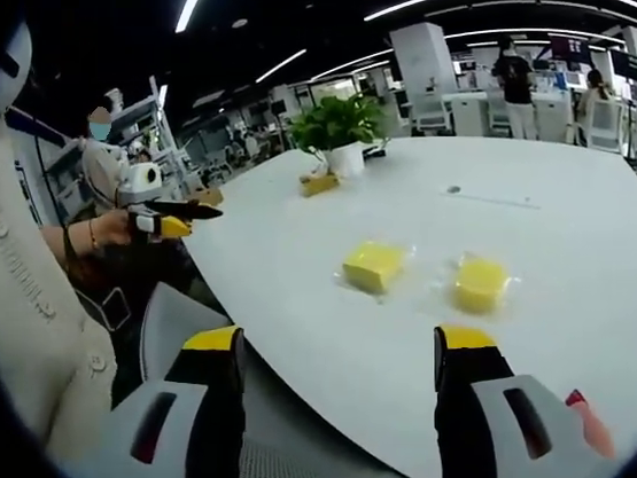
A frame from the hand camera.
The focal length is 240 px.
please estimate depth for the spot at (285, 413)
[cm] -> Looks like 26.9 cm.
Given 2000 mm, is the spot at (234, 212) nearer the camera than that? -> yes
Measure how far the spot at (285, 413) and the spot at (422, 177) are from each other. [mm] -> Roughly 736 mm.
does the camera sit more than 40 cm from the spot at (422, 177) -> yes
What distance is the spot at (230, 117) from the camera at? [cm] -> 515.7 cm from the camera.
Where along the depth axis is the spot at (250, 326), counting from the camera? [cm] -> 43.1 cm or so.
